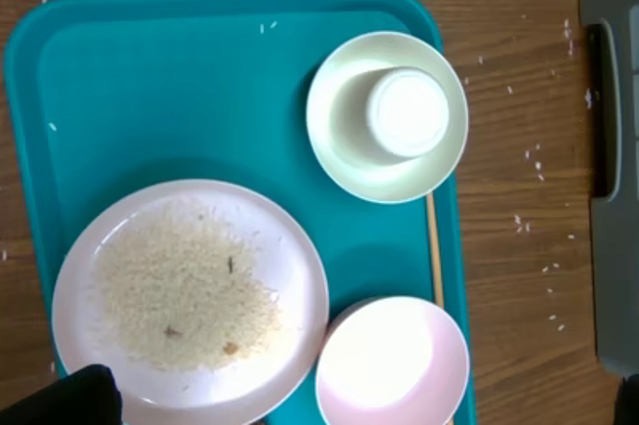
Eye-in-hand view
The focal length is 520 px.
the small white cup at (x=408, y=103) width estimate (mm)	54
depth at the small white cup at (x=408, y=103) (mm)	326
